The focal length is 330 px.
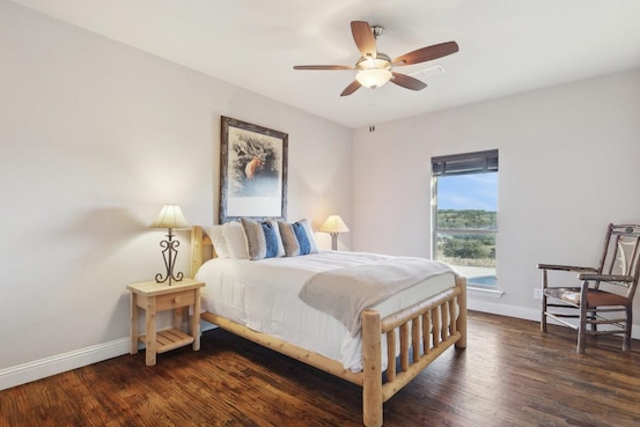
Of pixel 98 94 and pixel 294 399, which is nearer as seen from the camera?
pixel 294 399

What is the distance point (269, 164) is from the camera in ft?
13.2

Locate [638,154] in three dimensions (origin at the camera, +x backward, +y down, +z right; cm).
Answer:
(-311, -57, 309)

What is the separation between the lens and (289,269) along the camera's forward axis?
2.54 metres

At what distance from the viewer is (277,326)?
7.85 ft

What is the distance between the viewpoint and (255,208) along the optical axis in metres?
3.87

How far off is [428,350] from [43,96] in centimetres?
339

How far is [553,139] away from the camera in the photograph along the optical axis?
141 inches

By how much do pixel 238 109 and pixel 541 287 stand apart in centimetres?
393

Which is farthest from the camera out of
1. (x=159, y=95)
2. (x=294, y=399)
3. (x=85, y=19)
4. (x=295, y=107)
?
(x=295, y=107)

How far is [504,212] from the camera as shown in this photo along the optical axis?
3923mm

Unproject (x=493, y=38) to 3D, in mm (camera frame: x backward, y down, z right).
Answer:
(-2630, -1414, 1406)

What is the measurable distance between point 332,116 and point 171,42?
241 cm

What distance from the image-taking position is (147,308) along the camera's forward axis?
2632 mm

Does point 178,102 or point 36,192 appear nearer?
point 36,192

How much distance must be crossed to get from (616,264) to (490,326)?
1.36 metres

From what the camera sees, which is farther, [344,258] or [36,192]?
[344,258]

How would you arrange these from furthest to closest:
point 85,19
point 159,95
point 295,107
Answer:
1. point 295,107
2. point 159,95
3. point 85,19

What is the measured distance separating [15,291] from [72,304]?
36 centimetres

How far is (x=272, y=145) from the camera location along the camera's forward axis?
160 inches

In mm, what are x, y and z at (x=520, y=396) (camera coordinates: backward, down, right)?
(-2121, 1200, 1315)

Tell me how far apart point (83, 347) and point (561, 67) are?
4.90 meters

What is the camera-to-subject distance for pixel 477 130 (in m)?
4.11
